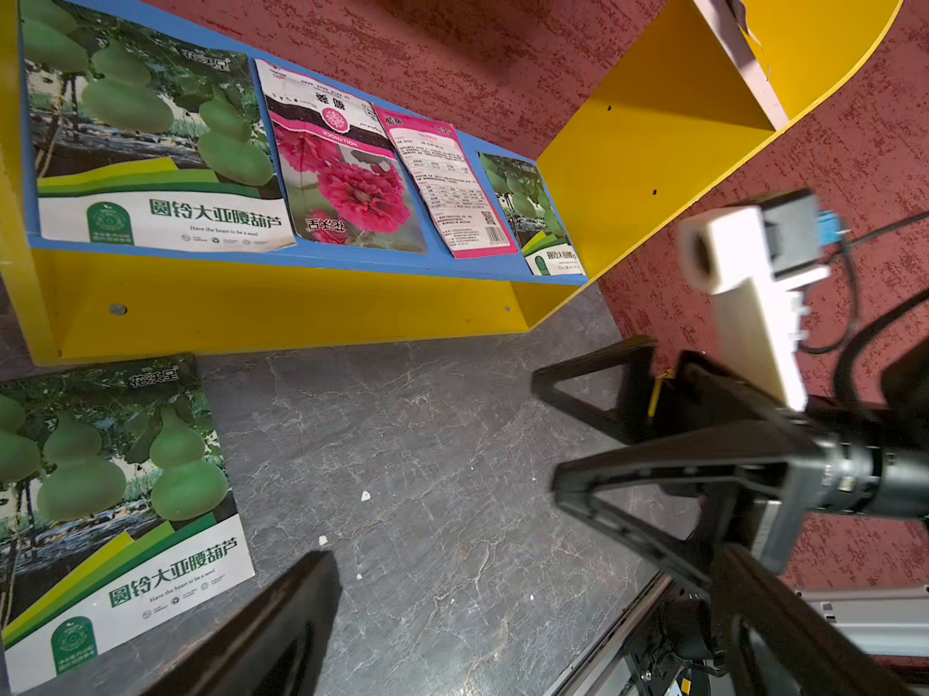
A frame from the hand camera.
<question>Give the distance from the end effector fingertips to the bag near 104,513. I need it in cm.</question>
<answer>33.0</answer>
<question>Give the distance from the end effector fingertips to the blue board near 345,256. I need it in cm.</question>
<answer>27.0</answer>
